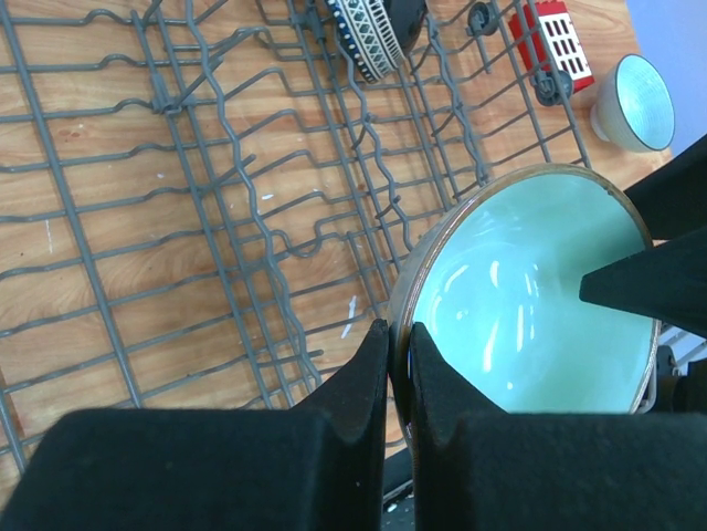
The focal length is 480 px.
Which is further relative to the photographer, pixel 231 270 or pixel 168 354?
pixel 231 270

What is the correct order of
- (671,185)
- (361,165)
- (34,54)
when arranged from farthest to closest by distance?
(361,165) → (34,54) → (671,185)

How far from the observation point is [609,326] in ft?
0.594

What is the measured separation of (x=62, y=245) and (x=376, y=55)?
22.8 cm

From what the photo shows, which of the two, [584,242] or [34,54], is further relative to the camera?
[34,54]

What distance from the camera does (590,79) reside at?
1.657 ft

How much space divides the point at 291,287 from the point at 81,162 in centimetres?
14.8

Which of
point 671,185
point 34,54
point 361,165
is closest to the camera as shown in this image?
point 671,185

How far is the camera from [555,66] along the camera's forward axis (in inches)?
14.88

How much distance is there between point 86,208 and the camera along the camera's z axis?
294 mm

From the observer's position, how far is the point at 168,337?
302mm

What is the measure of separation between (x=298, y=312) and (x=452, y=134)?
225 mm

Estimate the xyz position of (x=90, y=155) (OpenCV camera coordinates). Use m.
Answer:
(-0.159, -0.067, 0.305)

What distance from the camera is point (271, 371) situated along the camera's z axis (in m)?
0.331

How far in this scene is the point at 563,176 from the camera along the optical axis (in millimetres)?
151

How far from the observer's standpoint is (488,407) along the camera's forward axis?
0.265 feet

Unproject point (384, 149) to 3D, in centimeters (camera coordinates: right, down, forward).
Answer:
(2.7, -9.5, 39.4)

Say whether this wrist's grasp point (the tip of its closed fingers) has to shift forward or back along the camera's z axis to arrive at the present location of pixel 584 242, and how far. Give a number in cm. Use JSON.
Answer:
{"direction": "forward", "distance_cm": 2.5}

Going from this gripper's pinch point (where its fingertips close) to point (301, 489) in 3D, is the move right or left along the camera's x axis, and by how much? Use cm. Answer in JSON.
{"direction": "left", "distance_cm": 1.8}

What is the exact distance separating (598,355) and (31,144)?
1.055ft

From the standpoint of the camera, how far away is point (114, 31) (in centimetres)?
32.3

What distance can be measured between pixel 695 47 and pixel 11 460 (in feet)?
2.743

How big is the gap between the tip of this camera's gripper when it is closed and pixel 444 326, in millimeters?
30

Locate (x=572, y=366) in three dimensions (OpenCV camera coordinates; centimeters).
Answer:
(8.9, 4.1, 18.4)

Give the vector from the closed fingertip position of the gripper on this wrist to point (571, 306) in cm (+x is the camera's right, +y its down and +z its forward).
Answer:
(7.3, -0.3, 3.5)

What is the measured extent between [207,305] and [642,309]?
25.3cm

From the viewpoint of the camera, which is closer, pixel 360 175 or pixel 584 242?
pixel 584 242
